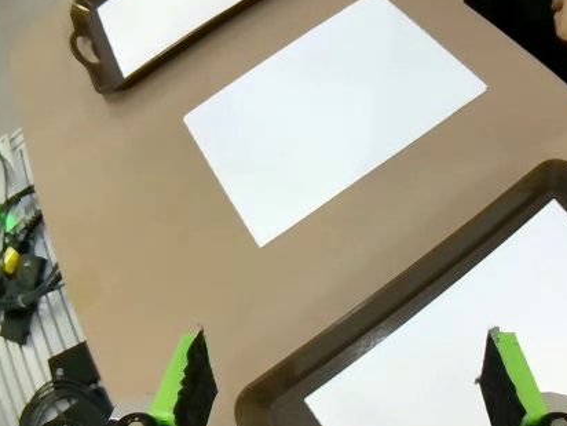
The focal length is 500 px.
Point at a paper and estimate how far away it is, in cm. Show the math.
Pixel: (350, 93)
Edges: (221, 183), (430, 38)
Apparent size = sqrt((430 - 221)**2 + (183 - 38)**2) = 254 px
Actual size ~ 29.6 cm
Depth = focal length * actual size / apparent size = 500 * 29.6 / 254 = 58.3 cm
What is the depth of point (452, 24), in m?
0.568
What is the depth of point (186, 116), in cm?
58.9
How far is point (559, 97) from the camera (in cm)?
50.0
